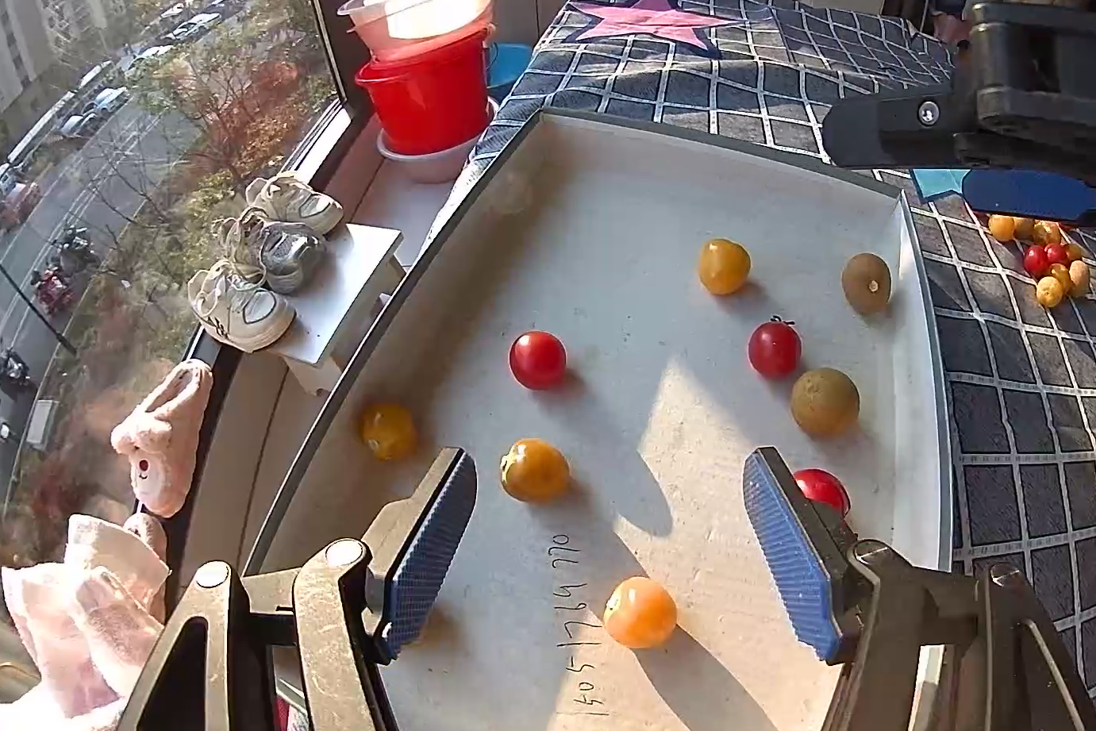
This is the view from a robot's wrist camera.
Operator: Where along the depth axis is the white tray, counting from the camera?
Robot: 0.238 m
Operator: Does the yellow fruit at pixel column 724, row 263 measure less than 0.04 m from side to side?
Robot: yes
Operator: Which lies at the greater depth: the yellow fruit at pixel column 724, row 263 or the red bucket?
Robot: the red bucket
